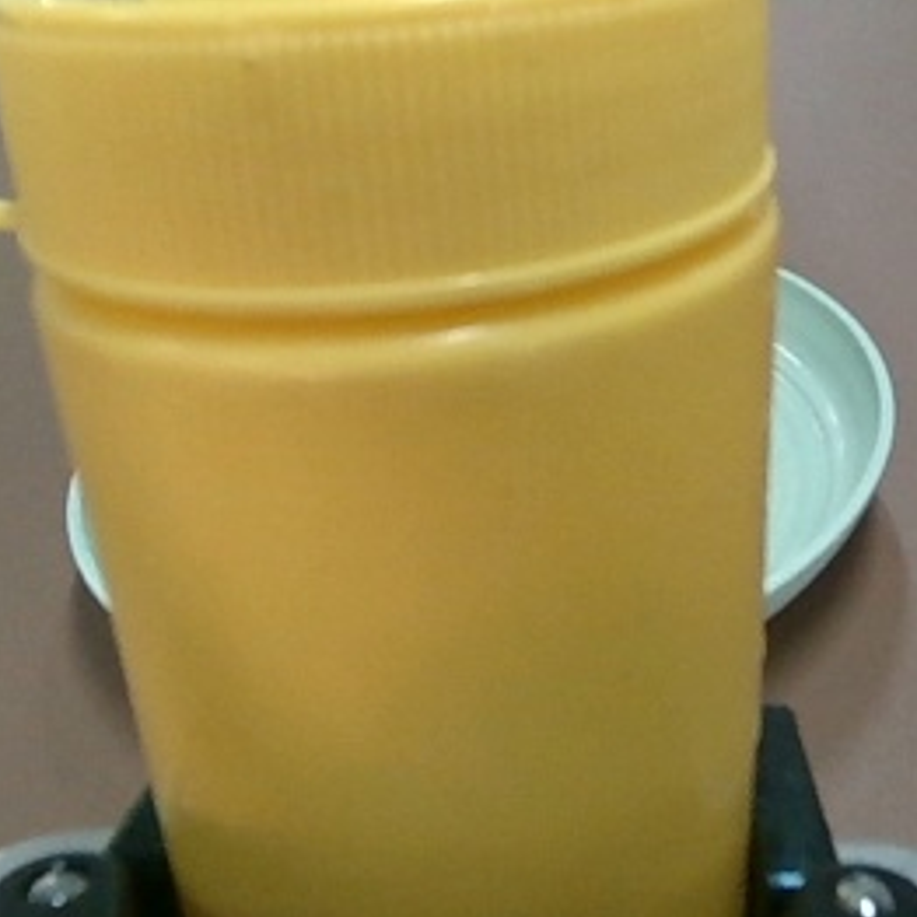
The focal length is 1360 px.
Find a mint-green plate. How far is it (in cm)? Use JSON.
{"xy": [834, 383], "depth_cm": 35.2}
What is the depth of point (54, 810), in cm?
26.7
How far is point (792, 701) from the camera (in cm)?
27.4
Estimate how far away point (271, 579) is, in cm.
8.7
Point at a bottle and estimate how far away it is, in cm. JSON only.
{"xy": [390, 152], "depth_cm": 7.6}
